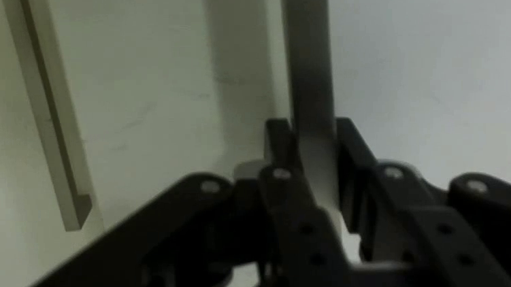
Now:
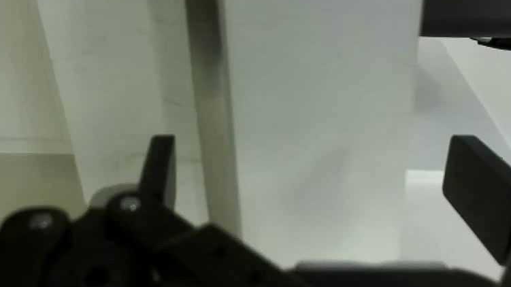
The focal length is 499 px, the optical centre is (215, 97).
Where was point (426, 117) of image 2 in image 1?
hidden
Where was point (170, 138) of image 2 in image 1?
on the gripper
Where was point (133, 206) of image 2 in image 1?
on the gripper
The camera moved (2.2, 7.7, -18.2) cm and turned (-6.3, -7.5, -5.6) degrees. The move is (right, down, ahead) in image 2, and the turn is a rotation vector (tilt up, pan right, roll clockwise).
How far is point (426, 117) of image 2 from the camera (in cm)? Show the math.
In image 1: hidden, so can't triangulate
Depth ≈ 72.5 cm
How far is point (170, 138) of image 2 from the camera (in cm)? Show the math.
In image 1: it moves with the camera, so can't triangulate
Depth ≈ 15.1 cm
